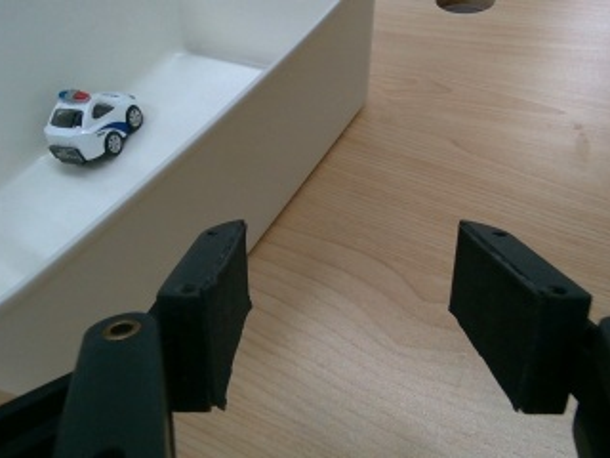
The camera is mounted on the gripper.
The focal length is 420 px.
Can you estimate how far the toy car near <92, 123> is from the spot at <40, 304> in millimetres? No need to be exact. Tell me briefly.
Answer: Close to 180 mm.
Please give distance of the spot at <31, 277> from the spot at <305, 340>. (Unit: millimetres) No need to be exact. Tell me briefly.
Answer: ~113 mm
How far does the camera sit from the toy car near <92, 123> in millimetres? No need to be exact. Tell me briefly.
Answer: The camera is 260 mm from the toy car near <92, 123>.
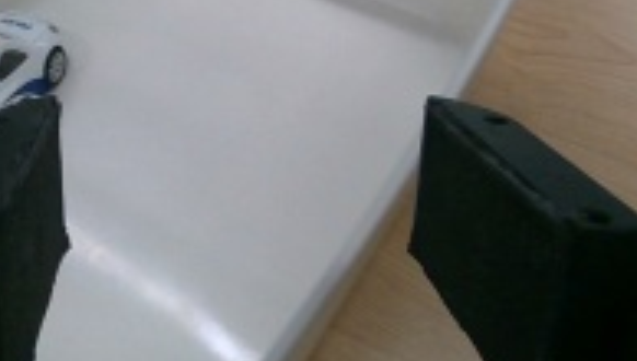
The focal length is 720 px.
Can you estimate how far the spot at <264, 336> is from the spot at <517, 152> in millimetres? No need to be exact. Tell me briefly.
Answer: Close to 148 mm.
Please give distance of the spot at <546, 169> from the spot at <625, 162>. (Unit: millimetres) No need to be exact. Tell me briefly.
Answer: ~194 mm
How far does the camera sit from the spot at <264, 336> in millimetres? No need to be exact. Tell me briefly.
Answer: The camera is 222 mm from the spot at <264, 336>.
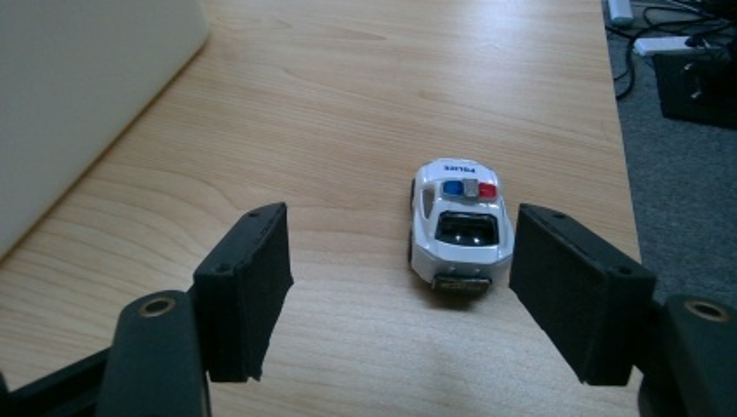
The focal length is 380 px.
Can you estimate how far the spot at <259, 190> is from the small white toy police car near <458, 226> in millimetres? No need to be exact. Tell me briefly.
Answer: Close to 104 mm.
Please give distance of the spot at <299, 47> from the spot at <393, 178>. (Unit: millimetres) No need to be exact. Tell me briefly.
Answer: ~132 mm
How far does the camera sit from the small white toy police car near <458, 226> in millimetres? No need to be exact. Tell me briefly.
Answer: The camera is 146 mm from the small white toy police car near <458, 226>.
